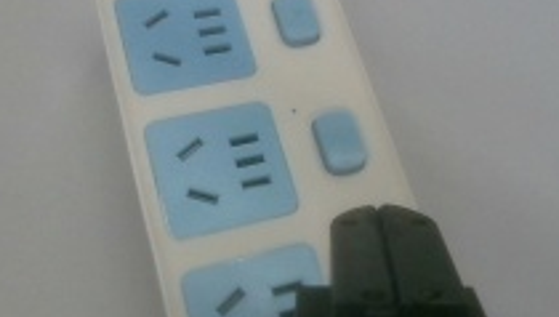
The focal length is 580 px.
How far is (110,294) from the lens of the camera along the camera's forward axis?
16.5cm

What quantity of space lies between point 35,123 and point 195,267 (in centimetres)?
7.9

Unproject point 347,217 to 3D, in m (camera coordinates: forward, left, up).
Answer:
(0.112, -0.013, -0.012)

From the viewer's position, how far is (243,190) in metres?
0.150

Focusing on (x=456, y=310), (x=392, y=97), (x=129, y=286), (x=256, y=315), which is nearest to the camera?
(x=456, y=310)

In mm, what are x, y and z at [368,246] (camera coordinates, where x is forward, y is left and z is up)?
(93, -15, -14)

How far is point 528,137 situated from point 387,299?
143 mm

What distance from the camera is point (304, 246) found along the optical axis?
145mm

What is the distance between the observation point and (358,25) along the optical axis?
0.211 metres

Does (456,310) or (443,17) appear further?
(443,17)

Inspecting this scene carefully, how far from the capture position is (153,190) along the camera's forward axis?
0.486 feet

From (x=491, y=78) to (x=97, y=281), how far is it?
0.488ft

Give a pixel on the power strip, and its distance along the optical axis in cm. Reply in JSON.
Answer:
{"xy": [219, 137], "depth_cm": 15.5}

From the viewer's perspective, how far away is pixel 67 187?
6.96 inches

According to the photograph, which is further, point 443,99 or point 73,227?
point 443,99

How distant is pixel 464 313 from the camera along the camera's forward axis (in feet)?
0.249

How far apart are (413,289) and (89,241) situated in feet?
0.385

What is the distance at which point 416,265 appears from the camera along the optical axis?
0.283ft
